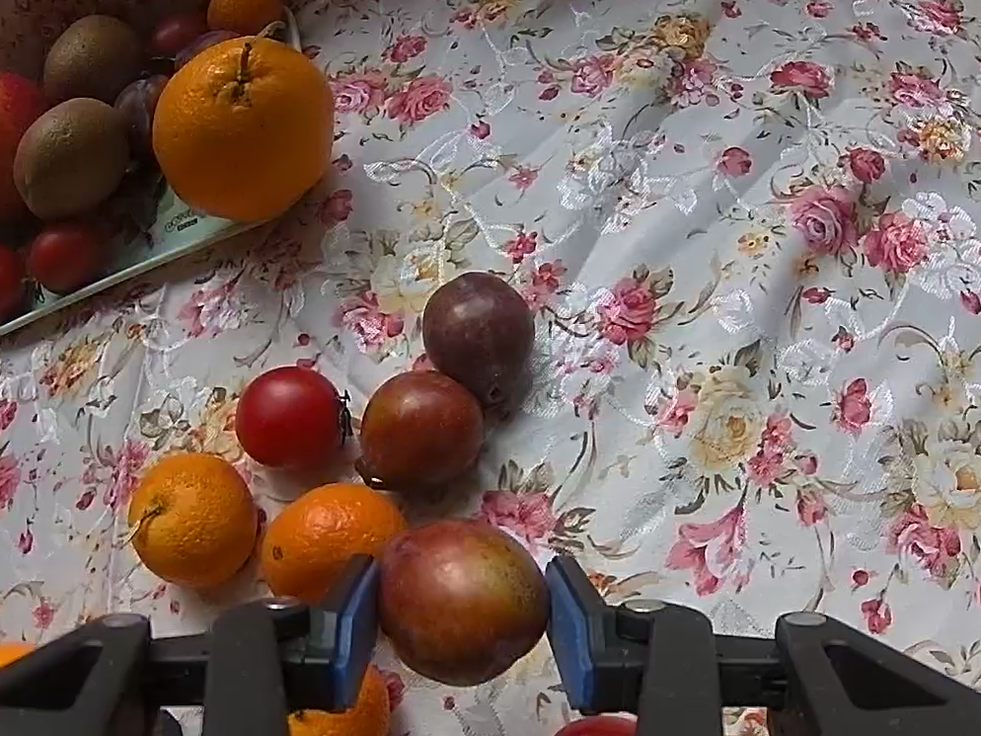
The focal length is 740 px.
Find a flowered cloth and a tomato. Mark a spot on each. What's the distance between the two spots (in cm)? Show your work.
Flowered cloth: pixel (822, 80), depth ≈ 25.6 cm
Tomato: pixel (290, 419), depth ≈ 21.7 cm
Gap in the image plane ≈ 23.9 cm
Depth gap = 25.6 - 21.7 = 3.9 cm
Distance = √(gap in the image plane² + depth gap²) = √(23.9² + 3.9²) = 24.2 cm
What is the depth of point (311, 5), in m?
0.31
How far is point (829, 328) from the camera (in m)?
0.22
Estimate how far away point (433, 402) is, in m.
0.21
